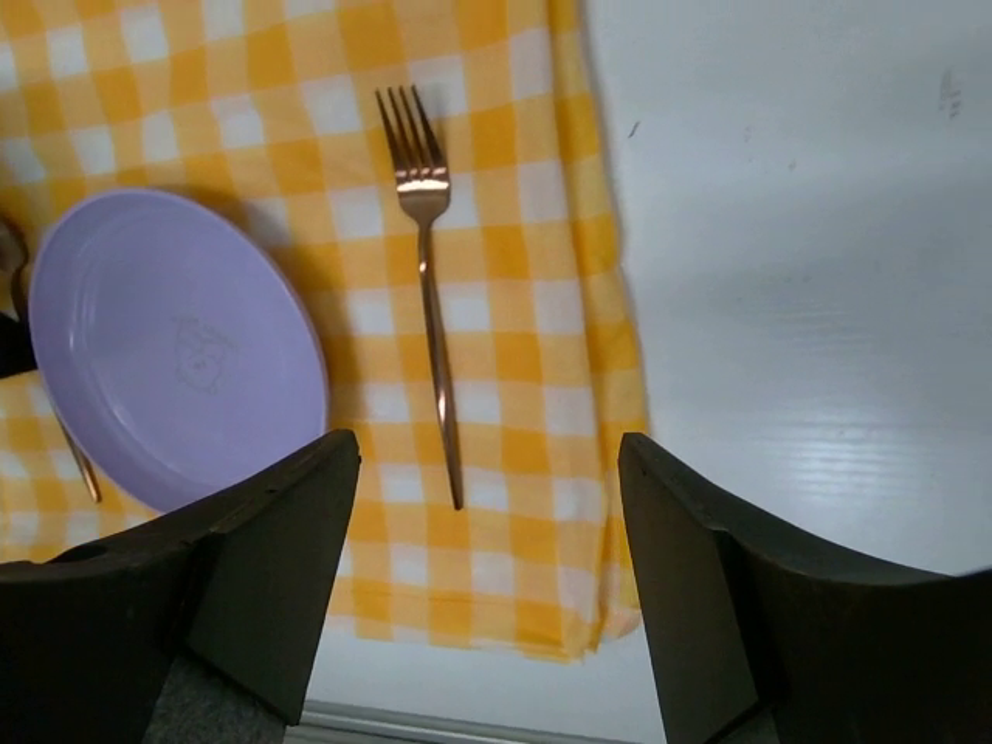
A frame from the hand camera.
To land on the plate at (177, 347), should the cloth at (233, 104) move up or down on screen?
down
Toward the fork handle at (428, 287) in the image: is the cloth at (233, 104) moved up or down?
down
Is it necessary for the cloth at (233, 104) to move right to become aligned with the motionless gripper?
Yes.
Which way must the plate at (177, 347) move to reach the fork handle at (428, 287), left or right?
right
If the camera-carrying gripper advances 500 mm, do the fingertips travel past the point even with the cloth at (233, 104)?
Yes.
